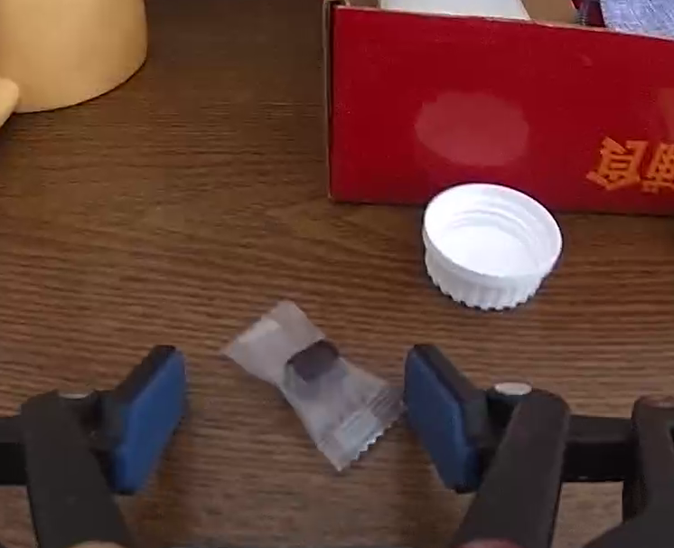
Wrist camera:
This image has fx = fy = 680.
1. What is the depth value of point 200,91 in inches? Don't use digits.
Eleven inches
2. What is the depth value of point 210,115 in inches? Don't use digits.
Ten inches
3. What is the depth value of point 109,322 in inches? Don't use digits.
Seven inches
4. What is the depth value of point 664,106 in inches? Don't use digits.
Eight inches
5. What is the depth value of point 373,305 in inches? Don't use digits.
Eight inches
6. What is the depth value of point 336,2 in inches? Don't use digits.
Seven inches
